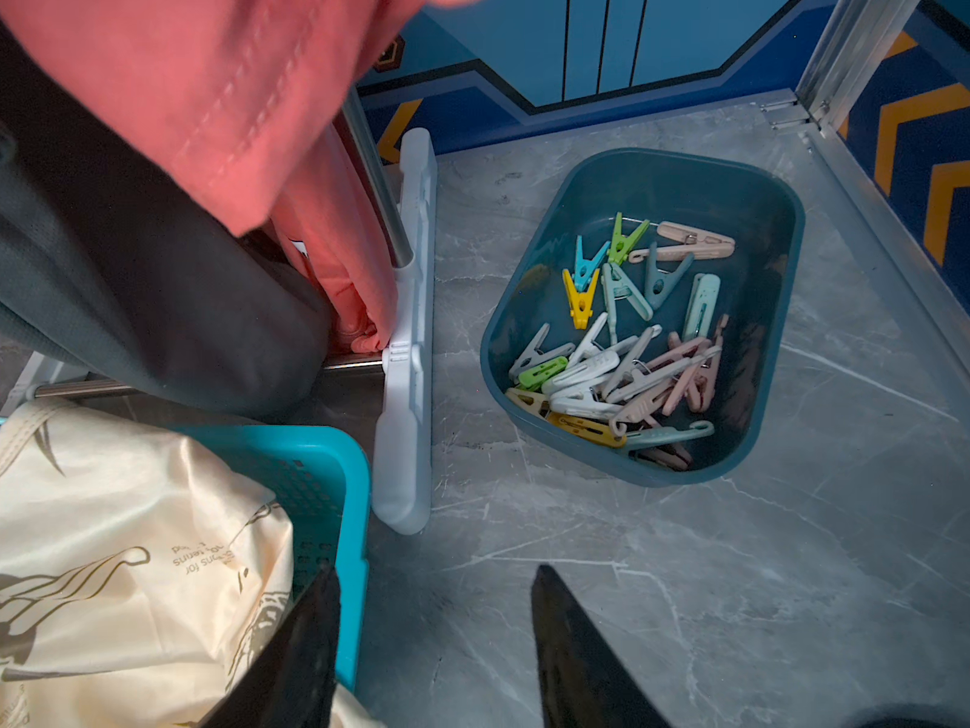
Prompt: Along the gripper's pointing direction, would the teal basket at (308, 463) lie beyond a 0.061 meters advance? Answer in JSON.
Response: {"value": true}

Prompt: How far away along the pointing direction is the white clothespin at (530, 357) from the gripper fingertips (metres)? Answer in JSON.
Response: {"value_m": 0.230}

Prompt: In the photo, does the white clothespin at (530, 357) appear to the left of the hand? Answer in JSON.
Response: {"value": false}

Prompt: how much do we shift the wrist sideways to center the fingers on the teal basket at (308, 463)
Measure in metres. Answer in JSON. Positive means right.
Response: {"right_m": -0.077}

